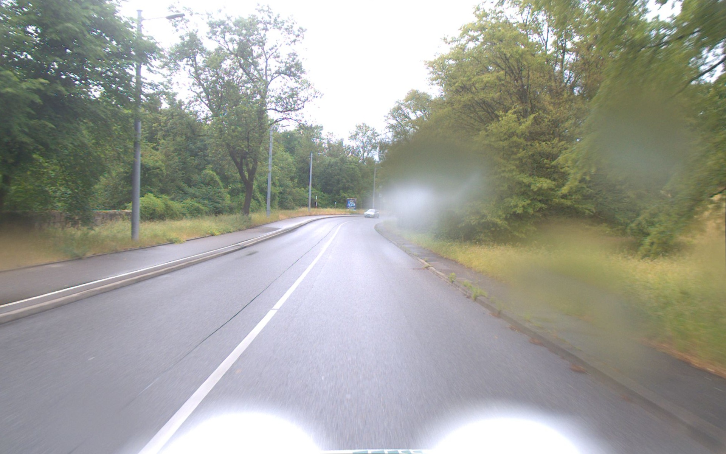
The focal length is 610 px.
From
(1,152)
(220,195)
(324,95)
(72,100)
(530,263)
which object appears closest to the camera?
(530,263)

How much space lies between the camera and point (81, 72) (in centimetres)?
1747

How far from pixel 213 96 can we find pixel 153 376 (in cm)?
4422

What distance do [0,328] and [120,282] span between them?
468 centimetres

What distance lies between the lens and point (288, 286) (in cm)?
1406

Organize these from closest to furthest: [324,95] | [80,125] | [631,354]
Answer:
[631,354] → [80,125] → [324,95]

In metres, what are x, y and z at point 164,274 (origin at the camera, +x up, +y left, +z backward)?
(-1.27, 5.28, -15.74)

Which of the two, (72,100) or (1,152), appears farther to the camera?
(72,100)

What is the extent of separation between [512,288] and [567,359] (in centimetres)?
684

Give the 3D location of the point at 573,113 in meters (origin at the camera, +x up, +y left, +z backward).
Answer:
(4.33, -8.41, -25.19)

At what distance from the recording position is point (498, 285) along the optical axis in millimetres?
14717

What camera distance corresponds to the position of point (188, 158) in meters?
60.8

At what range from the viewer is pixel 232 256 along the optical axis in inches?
909

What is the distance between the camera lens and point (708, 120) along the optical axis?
10469 mm

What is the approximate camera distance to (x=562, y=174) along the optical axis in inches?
1151

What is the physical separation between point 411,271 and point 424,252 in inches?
346

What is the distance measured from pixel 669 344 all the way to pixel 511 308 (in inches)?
127

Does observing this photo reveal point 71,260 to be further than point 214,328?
Yes

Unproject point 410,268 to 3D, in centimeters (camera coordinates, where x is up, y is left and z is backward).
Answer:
(-144, -139, -2061)

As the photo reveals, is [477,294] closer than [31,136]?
Yes

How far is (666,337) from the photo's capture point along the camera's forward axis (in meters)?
7.91

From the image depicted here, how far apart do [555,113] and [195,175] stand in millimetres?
41329

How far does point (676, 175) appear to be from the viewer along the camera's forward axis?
1266 cm
